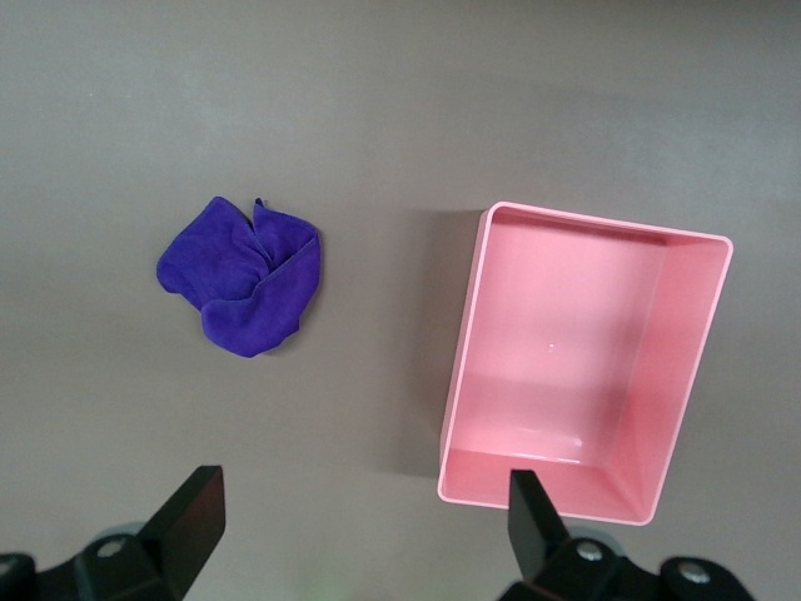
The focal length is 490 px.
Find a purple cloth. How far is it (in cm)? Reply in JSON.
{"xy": [248, 276], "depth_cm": 54.5}
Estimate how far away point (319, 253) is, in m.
0.560
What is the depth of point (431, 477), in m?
0.632
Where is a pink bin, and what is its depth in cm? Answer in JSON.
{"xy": [591, 309], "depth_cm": 58.1}
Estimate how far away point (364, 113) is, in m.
0.534
